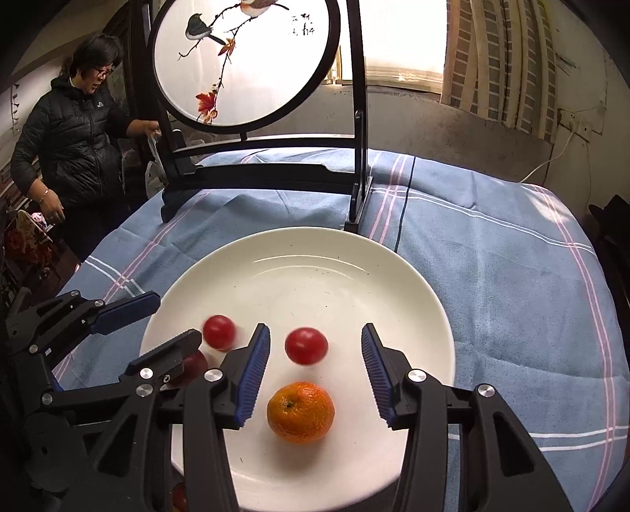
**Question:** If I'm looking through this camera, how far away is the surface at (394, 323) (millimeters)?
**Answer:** The surface at (394, 323) sits about 195 millimeters away.

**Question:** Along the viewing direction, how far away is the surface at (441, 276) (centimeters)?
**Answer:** Its depth is about 23.9 centimeters.

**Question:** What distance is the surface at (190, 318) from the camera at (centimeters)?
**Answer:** Looks like 21.1 centimeters.

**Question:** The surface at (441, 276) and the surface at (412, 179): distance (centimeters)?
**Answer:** I get 21.9 centimeters.

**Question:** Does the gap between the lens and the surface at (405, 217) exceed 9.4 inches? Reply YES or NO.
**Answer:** YES.

